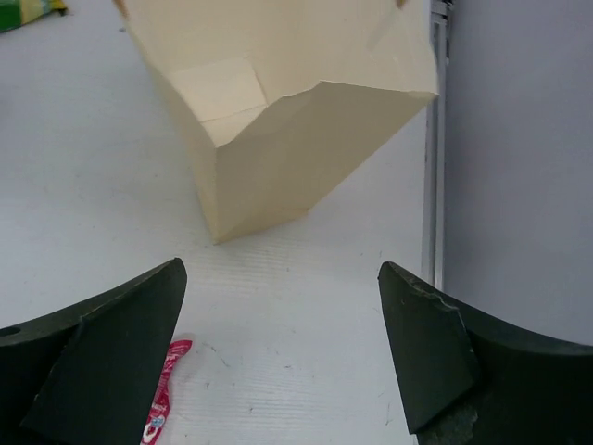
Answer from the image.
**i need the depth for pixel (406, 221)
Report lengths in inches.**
17.5

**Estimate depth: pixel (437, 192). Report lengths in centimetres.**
47.9

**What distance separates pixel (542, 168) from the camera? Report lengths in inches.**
14.1

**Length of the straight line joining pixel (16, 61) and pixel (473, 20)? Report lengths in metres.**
0.578

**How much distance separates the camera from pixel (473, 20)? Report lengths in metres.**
0.509

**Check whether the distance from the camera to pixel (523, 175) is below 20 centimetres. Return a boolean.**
False

